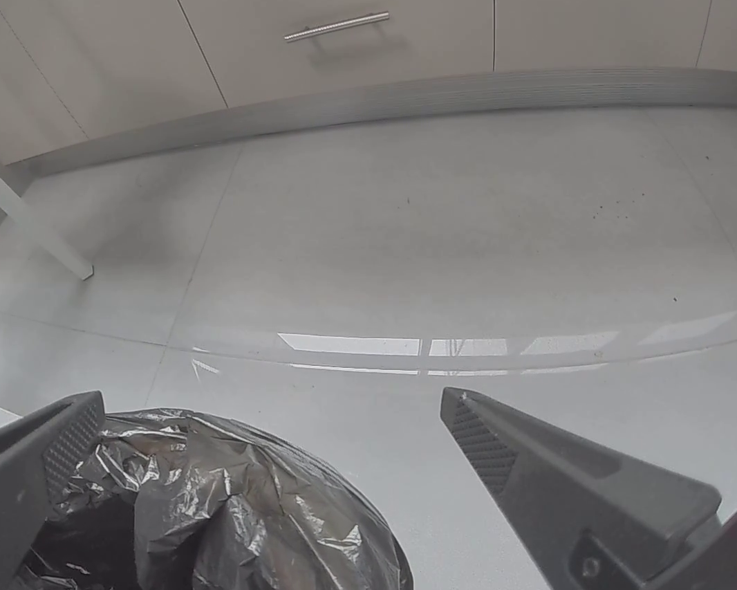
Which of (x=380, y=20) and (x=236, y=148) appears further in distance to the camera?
(x=236, y=148)

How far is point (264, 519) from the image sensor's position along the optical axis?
0.373 feet

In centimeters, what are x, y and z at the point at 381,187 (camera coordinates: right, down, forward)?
(2.4, -16.5, 55.1)

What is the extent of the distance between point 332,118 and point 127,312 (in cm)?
51.4

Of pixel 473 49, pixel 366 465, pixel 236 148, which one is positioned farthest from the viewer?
pixel 236 148

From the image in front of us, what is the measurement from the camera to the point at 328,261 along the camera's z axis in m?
0.494

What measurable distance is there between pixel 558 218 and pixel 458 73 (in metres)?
0.258

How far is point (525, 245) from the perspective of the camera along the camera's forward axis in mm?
471

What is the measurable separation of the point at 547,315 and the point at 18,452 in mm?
465

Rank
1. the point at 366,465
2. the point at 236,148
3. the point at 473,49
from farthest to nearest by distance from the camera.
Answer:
the point at 236,148, the point at 473,49, the point at 366,465

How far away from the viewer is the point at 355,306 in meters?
0.457

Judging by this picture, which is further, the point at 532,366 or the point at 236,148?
the point at 236,148

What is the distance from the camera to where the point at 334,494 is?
0.419 ft

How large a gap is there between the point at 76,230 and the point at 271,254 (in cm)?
49.7

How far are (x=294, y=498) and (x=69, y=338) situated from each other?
0.572 meters

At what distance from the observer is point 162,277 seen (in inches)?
20.10

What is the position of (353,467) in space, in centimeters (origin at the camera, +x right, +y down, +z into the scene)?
(-0.9, 17.6, 36.5)

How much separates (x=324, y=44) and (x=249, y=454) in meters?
0.535

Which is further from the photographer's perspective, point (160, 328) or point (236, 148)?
point (236, 148)

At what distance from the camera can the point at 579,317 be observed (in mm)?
415

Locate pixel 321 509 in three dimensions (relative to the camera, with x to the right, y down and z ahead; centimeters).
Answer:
(-1.2, 7.4, 11.8)

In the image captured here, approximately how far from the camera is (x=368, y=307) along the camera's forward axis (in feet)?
1.491

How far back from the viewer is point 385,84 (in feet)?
1.838
